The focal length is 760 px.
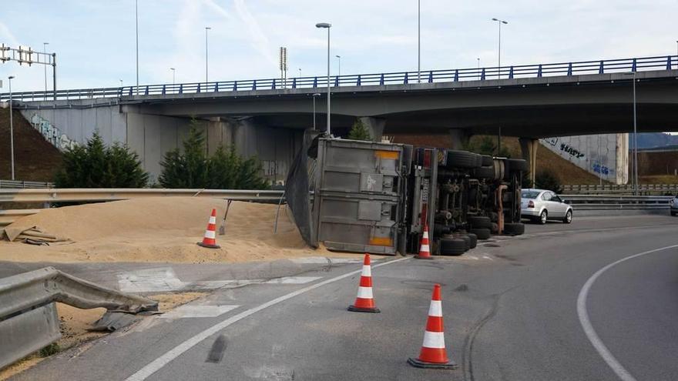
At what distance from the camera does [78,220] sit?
58.0 feet

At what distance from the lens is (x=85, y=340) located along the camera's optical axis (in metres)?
7.89

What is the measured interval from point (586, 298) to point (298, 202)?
7.95m

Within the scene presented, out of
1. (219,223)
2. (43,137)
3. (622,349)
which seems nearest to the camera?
(622,349)

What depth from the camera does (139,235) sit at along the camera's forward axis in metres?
17.8

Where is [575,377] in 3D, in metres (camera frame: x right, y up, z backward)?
(2.18, -1.72, -6.96)

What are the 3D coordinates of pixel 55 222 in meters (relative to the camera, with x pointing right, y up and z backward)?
(-6.43, -0.73, -17.19)

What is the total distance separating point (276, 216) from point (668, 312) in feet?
42.1

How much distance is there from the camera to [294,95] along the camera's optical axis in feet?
190

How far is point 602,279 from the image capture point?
14688mm

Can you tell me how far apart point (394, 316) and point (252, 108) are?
168 feet

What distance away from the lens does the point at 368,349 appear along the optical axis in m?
7.87

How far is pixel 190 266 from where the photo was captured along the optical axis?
45.1 feet

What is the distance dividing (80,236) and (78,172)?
1680 centimetres

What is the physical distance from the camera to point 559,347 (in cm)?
824

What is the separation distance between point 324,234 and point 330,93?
39.0 metres

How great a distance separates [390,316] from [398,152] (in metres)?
8.07

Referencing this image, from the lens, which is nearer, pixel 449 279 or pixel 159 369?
pixel 159 369

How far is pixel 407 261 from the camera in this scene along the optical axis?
16.9m

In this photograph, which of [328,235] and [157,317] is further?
[328,235]

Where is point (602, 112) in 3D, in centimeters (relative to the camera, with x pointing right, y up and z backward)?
(1854, 547, -5316)

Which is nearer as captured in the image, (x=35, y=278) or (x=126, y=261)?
(x=35, y=278)

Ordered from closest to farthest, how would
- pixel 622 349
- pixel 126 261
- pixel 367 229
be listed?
pixel 622 349 < pixel 126 261 < pixel 367 229
